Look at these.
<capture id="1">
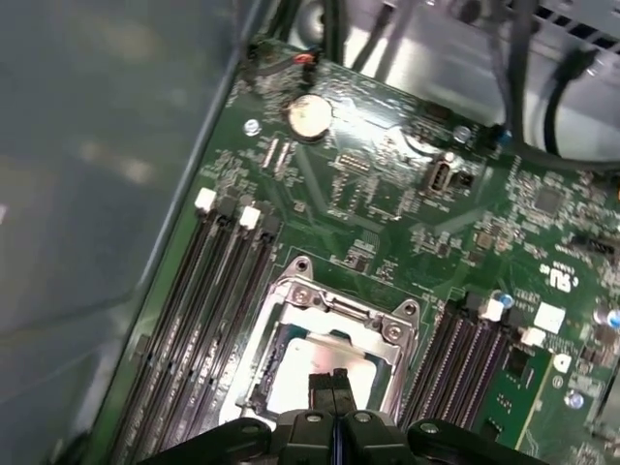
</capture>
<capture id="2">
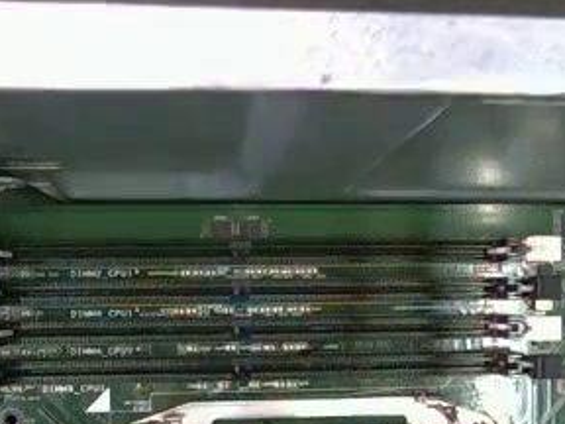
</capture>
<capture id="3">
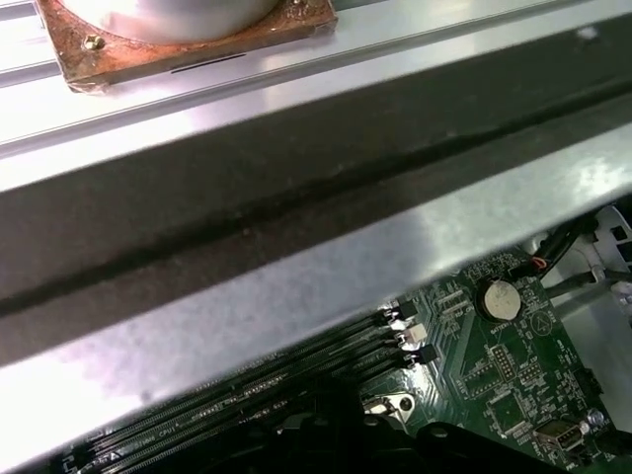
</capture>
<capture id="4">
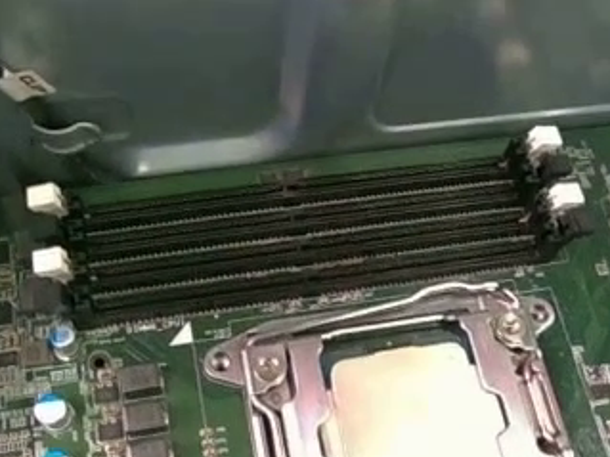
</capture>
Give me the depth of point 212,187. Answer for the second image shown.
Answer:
About 0.192 m.
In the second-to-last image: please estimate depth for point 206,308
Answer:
About 0.029 m.
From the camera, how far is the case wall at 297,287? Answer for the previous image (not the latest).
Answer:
About 0.031 m.
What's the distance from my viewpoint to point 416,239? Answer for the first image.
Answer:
About 0.185 m.
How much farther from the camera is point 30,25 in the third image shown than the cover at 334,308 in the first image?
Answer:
0.029 m.
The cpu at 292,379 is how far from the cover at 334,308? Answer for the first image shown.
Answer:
About 0.037 m.
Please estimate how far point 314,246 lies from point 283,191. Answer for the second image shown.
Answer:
About 0.021 m.
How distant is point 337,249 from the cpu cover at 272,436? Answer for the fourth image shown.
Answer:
About 0.059 m.
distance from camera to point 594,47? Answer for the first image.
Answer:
About 0.193 m.
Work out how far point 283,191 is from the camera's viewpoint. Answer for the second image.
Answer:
About 0.198 m.
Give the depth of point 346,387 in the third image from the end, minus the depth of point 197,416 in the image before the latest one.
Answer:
0.048 m.
